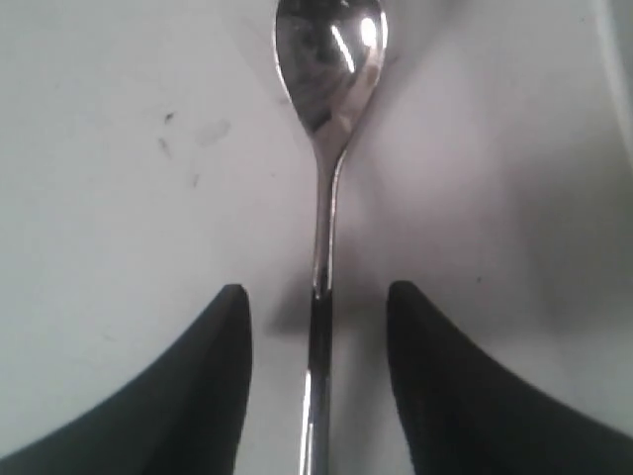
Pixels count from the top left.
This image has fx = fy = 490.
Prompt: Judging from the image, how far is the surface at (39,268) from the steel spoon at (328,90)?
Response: 10.5 centimetres.

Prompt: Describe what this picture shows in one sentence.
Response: A shiny metal spoon lies on a pale, slightly marked surface, with its handle between two dark gripper fingers.

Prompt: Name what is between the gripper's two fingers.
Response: The handle of a spoon

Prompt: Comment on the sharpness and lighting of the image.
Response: Somewhat blurry, with soft, dim lighting

